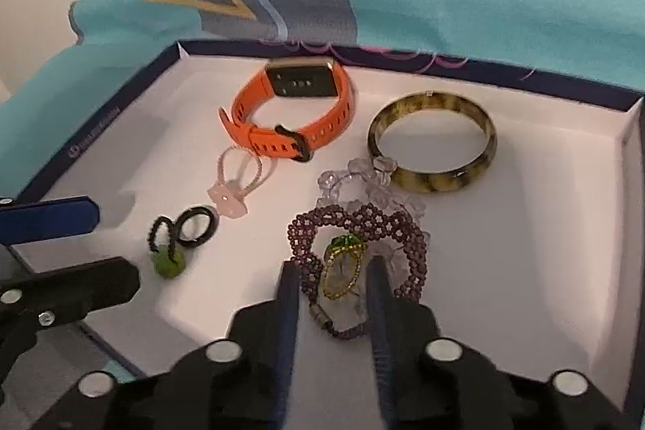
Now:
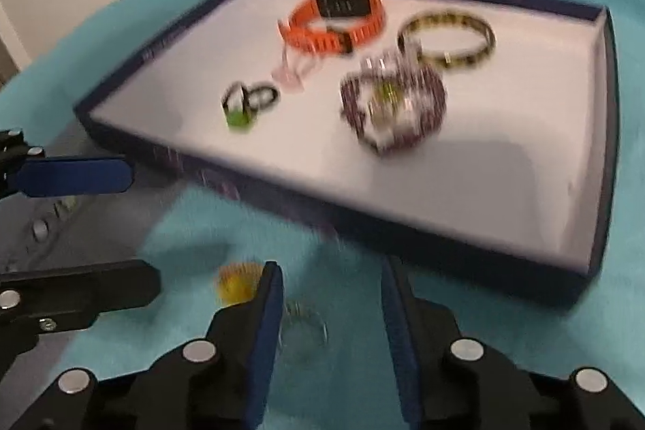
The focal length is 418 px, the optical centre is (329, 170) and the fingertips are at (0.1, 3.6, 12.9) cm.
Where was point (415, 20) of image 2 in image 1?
[391, 105]
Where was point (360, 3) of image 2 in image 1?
[322, 81]
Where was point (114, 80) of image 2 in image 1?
[42, 181]
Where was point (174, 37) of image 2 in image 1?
[104, 124]
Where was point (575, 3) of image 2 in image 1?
[600, 84]
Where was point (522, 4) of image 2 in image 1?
[530, 84]
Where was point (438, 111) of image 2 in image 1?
[416, 276]
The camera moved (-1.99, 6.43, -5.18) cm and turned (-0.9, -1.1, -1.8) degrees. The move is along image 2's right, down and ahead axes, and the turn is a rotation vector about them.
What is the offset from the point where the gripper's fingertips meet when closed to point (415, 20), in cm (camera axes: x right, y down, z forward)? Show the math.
In image 1: (391, 105)
Lens distortion: too large to triangulate
Depth by eye ≈ 26.1 cm
Right of the camera ≈ 5.7 cm
Down from the camera ≈ -9.9 cm
Offset = (right, down, depth) - fingertips = (5.7, -9.9, 26.1) - (0.1, 3.6, 12.9) = (5.6, -13.5, 13.2) cm
Between the fingers? no
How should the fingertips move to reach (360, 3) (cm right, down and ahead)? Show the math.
In image 1: (322, 81)
Lens distortion: too large to triangulate
Depth by eye ≈ 27.9 cm
Right of the camera ≈ 2.2 cm
Down from the camera ≈ -11.8 cm
Offset = (right, down, depth) - fingertips = (2.2, -11.8, 27.9) - (0.1, 3.6, 12.9) = (2.1, -15.4, 15.0) cm
Between the fingers? no
